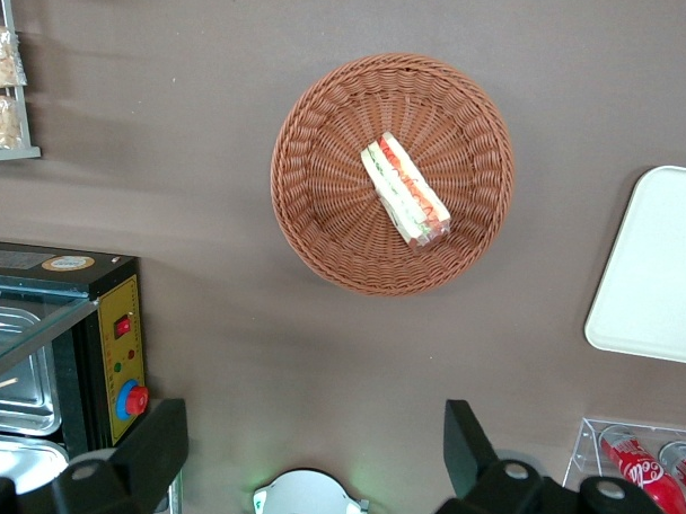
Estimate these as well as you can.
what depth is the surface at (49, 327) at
46.4 cm

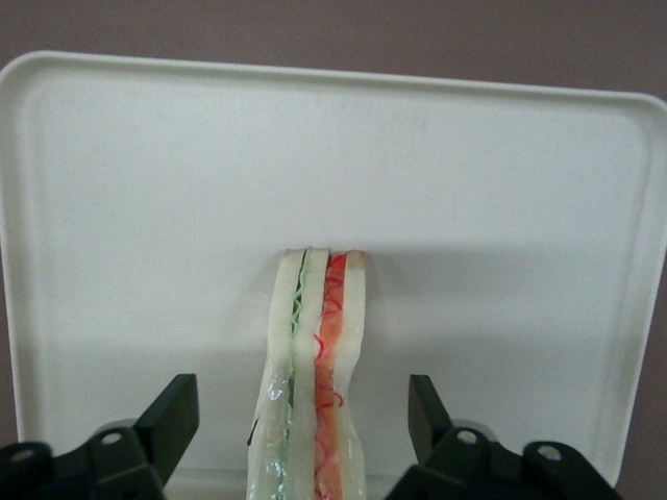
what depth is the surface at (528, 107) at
22.9 cm

